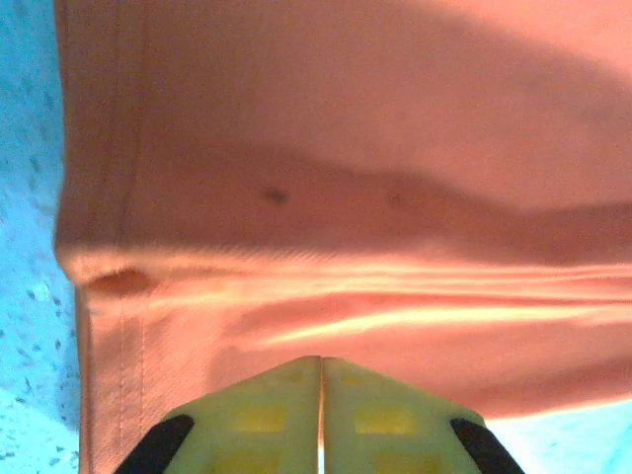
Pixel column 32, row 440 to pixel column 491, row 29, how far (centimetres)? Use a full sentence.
Taking depth into account, pixel column 32, row 440 and pixel column 491, row 29 are 22.2 centimeters apart.
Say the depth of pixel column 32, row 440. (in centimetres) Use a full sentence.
The distance between the camera and pixel column 32, row 440 comes out to 14.1 centimeters.
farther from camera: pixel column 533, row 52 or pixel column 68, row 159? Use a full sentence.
Of pixel column 533, row 52 and pixel column 68, row 159, the one with the larger depth is pixel column 533, row 52.
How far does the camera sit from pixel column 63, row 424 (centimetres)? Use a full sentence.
From where the picture was taken, pixel column 63, row 424 is about 14.2 centimeters away.
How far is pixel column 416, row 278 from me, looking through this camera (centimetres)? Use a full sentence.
From where the picture was taken, pixel column 416, row 278 is about 15.3 centimeters away.
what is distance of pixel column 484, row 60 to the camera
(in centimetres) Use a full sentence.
The picture puts pixel column 484, row 60 at a depth of 13.5 centimeters.
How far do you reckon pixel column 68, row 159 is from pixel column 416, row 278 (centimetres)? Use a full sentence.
Pixel column 68, row 159 and pixel column 416, row 278 are 12.5 centimeters apart.
